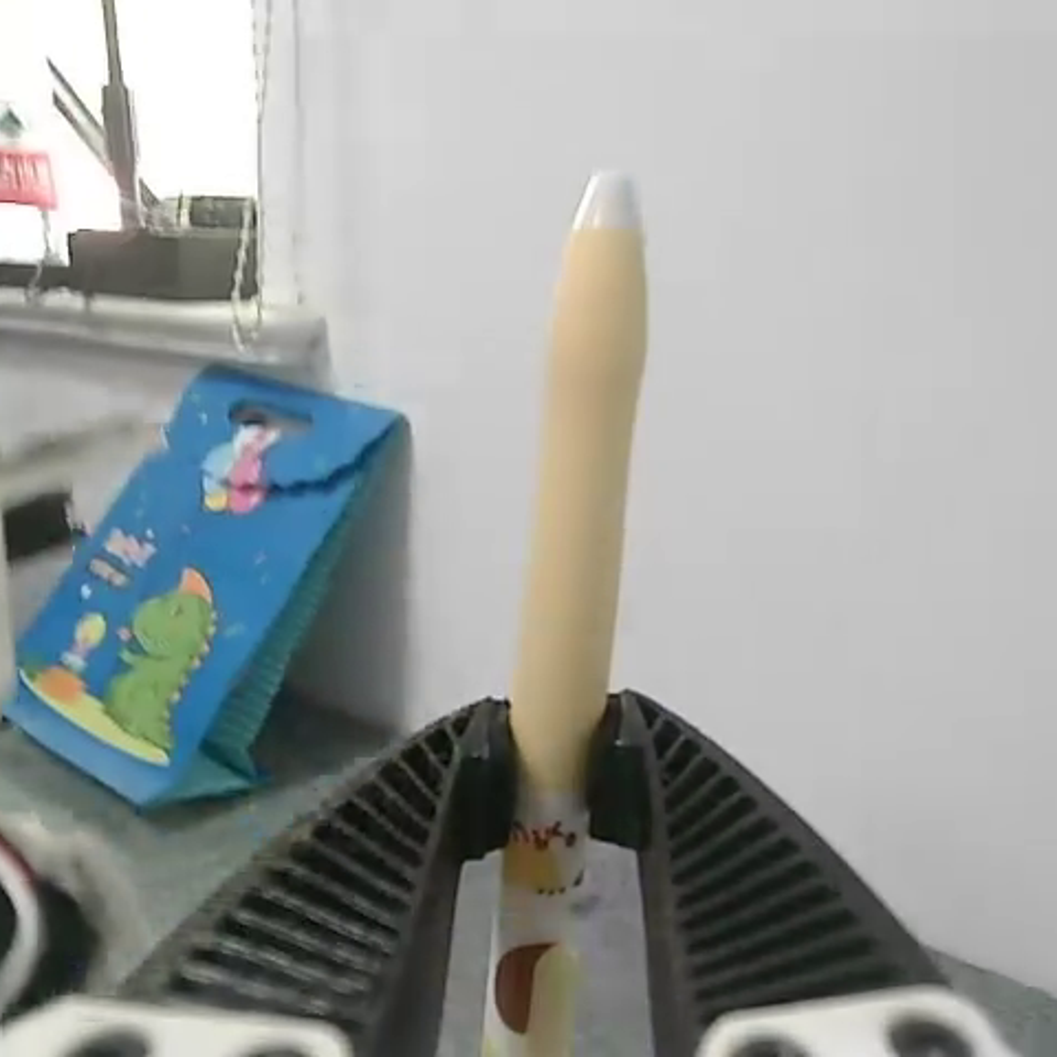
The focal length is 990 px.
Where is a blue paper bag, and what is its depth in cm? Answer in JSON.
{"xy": [164, 639], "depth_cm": 59.1}
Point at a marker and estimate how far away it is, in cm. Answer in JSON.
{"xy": [597, 313], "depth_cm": 10.9}
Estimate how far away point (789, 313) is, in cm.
47.5
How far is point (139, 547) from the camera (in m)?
0.635
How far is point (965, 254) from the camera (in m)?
0.430
